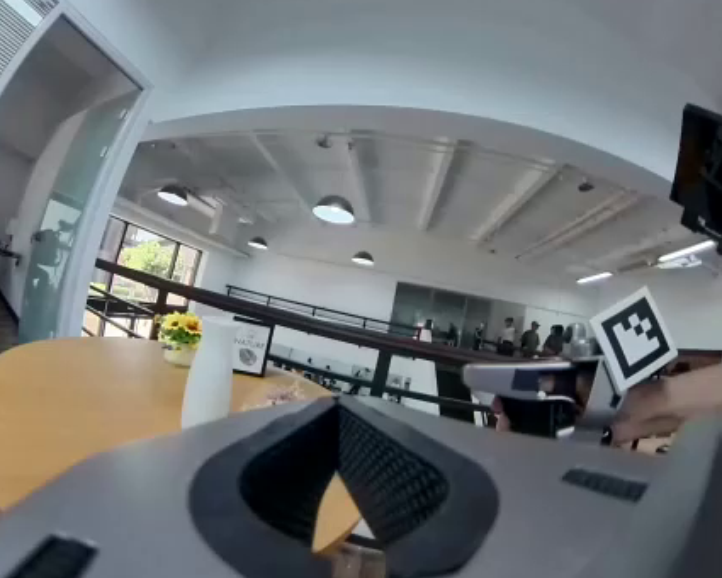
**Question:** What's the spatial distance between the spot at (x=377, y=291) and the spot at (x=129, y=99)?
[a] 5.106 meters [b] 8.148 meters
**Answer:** [a]

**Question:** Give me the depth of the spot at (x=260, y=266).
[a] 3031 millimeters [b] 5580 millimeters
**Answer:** [b]

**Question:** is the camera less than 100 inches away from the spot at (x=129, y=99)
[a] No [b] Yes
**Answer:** [b]

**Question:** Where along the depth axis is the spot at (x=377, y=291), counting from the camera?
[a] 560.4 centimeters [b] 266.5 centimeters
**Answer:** [a]

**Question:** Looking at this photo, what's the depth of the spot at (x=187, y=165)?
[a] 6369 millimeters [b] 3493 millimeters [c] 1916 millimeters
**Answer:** [b]

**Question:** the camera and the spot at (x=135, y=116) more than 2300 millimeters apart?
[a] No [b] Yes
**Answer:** [a]

